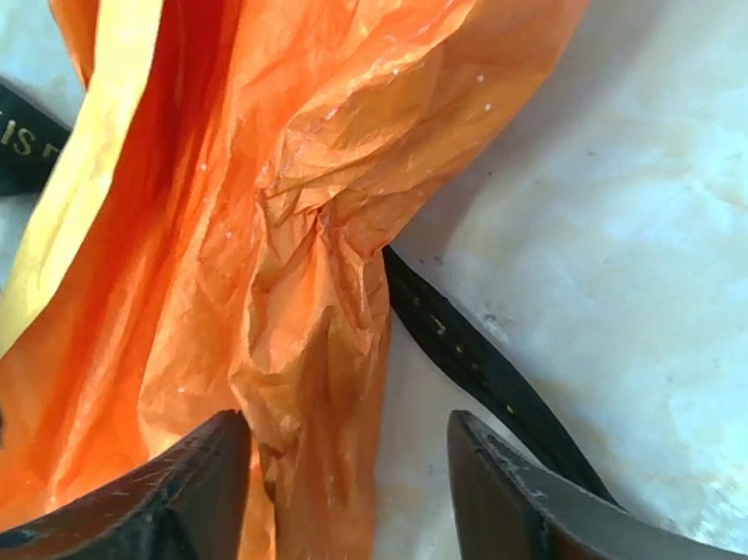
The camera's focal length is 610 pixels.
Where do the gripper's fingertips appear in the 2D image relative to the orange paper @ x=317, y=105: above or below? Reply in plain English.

The gripper's fingertips appear below the orange paper @ x=317, y=105 in the 2D image.

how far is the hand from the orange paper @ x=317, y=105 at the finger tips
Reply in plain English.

About 2.9 inches straight-line.

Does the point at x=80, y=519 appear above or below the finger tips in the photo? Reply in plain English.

In the photo, the point at x=80, y=519 is below the finger tips.

